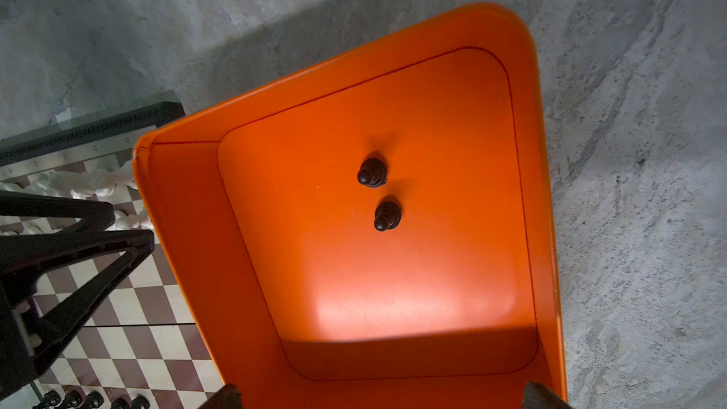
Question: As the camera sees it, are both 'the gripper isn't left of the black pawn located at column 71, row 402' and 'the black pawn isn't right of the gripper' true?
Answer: Yes

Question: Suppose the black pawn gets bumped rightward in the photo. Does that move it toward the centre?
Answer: Yes

